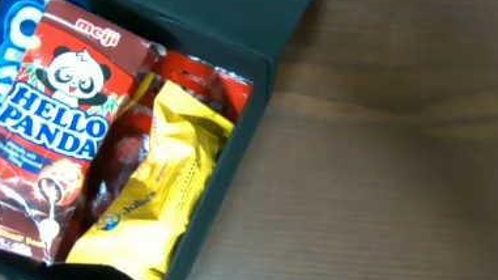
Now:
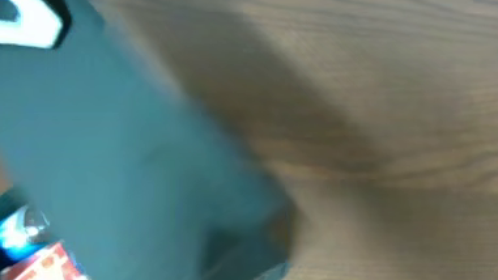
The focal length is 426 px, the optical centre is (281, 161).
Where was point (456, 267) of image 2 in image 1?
out of view
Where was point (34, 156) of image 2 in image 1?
moved
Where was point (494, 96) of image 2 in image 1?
out of view
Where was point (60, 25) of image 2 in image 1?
out of view
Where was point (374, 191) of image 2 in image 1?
[417, 139]
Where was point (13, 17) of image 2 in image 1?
out of view
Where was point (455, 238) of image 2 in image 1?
out of view
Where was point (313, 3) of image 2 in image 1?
out of view
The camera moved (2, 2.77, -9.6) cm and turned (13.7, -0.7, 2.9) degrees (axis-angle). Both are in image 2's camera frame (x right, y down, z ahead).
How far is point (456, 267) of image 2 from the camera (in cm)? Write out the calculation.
Match in image 1: out of view, so can't triangulate
Depth by eye ≈ 40.4 cm
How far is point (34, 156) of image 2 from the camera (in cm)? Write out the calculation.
Match in image 1: it moved, so can't triangulate
Depth by eye ≈ 16.1 cm
